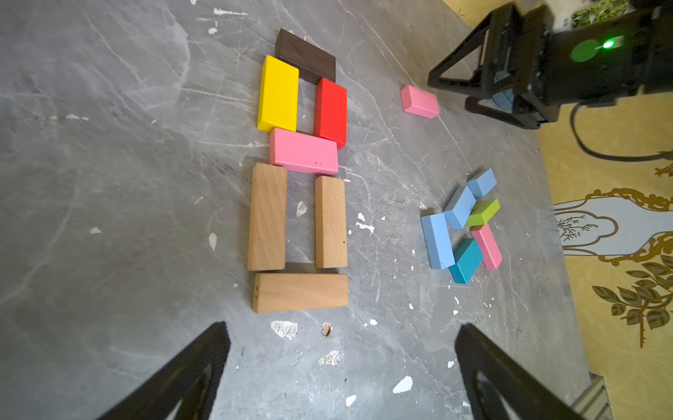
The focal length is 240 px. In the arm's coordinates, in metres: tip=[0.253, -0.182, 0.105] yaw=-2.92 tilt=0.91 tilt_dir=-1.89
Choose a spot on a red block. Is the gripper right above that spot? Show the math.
Red block: at (330, 93)
Spot straight below the gripper: (271, 309)
Offset right in the picture: about 0.042 m
Offset up in the picture: about 0.181 m
Picture right, in the arm's axes = (cos(yaw), sin(yaw)) = (cos(-2.92), sin(-2.92)) = (-0.976, -0.220)
Picture up, in the arm's axes = (-sin(yaw), cos(yaw)) = (0.220, -0.976)
Move = offset right * picture right + offset up * picture up = 0.042 * (-0.976, -0.220) + 0.181 * (0.220, -0.976) = (-0.001, -0.186) m
New position = tip + move = (0.253, -0.182) + (-0.001, -0.186) = (0.252, -0.368) m
Length of the move = sqrt((-0.001)^2 + (-0.186)^2) = 0.186 m
Lined up (within 0.02 m)? 0.186 >= 0.02, so no
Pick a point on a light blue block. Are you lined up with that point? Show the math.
Light blue block: at (435, 231)
Spot straight below the gripper: (271, 309)
Offset right in the picture: about 0.190 m
Offset up in the picture: about 0.068 m
Picture right, in the arm's axes = (cos(yaw), sin(yaw)) = (cos(-2.92), sin(-2.92)) = (-0.976, -0.220)
Picture up, in the arm's axes = (-sin(yaw), cos(yaw)) = (0.220, -0.976)
Move = offset right * picture right + offset up * picture up = 0.190 * (-0.976, -0.220) + 0.068 * (0.220, -0.976) = (-0.170, -0.108) m
New position = tip + move = (0.253, -0.182) + (-0.170, -0.108) = (0.083, -0.290) m
Length of the move = sqrt((-0.170)^2 + (-0.108)^2) = 0.201 m
Lined up (within 0.02 m)? 0.201 >= 0.02, so no
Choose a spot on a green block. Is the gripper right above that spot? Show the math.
Green block: at (487, 207)
Spot straight below the gripper: (271, 309)
Offset right in the picture: about 0.288 m
Offset up in the picture: about 0.104 m
Picture right, in the arm's axes = (cos(yaw), sin(yaw)) = (cos(-2.92), sin(-2.92)) = (-0.976, -0.220)
Picture up, in the arm's axes = (-sin(yaw), cos(yaw)) = (0.220, -0.976)
Move = offset right * picture right + offset up * picture up = 0.288 * (-0.976, -0.220) + 0.104 * (0.220, -0.976) = (-0.258, -0.165) m
New position = tip + move = (0.253, -0.182) + (-0.258, -0.165) = (-0.005, -0.347) m
Length of the move = sqrt((-0.258)^2 + (-0.165)^2) = 0.306 m
Lined up (within 0.02 m)? 0.306 >= 0.02, so no
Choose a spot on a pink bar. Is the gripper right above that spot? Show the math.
Pink bar: at (300, 152)
Spot straight below the gripper: (271, 309)
Offset right in the picture: about 0.014 m
Offset up in the picture: about 0.115 m
Picture right, in the arm's axes = (cos(yaw), sin(yaw)) = (cos(-2.92), sin(-2.92)) = (-0.976, -0.220)
Picture up, in the arm's axes = (-sin(yaw), cos(yaw)) = (0.220, -0.976)
Move = offset right * picture right + offset up * picture up = 0.014 * (-0.976, -0.220) + 0.115 * (0.220, -0.976) = (0.012, -0.115) m
New position = tip + move = (0.253, -0.182) + (0.012, -0.115) = (0.265, -0.297) m
Length of the move = sqrt(0.012^2 + (-0.115)^2) = 0.116 m
Lined up (within 0.02 m)? 0.116 >= 0.02, so no
